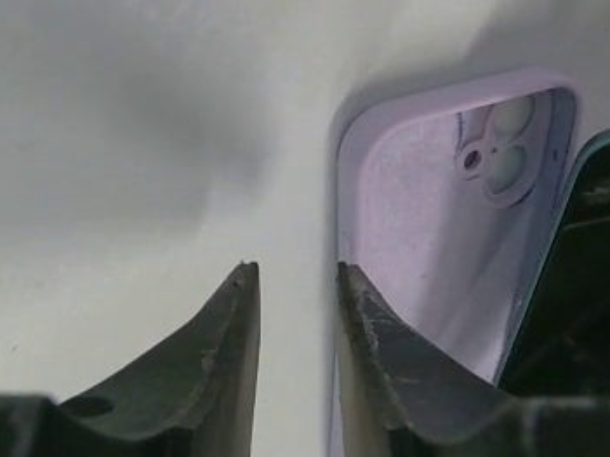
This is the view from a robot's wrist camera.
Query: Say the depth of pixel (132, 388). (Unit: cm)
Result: 8.2 centimeters.
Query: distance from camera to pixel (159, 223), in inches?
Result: 6.2 inches.
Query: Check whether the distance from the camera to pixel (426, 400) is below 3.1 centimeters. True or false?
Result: False.
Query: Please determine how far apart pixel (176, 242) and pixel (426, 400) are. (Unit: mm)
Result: 97 millimeters.
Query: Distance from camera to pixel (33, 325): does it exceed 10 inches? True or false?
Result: False.
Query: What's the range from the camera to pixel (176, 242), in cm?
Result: 16.2 centimeters.
